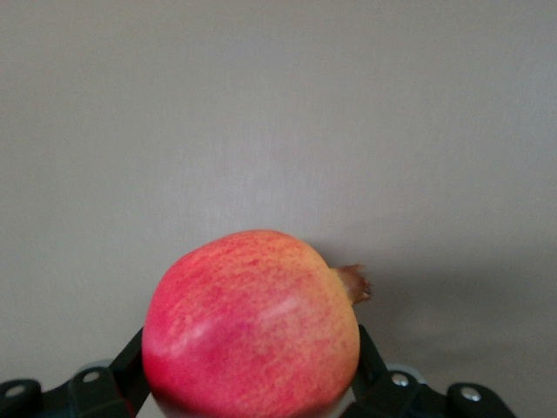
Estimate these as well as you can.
point x=215, y=37 distance to camera - 20.3 centimetres.
depth difference (point x=181, y=72 farther than point x=265, y=334) - 10.3 centimetres.
measured distance point x=181, y=72 to point x=265, y=334 - 16.9 centimetres.
depth to point x=462, y=370 - 16.4 centimetres.
point x=239, y=215 z distance from camera - 19.0 centimetres.
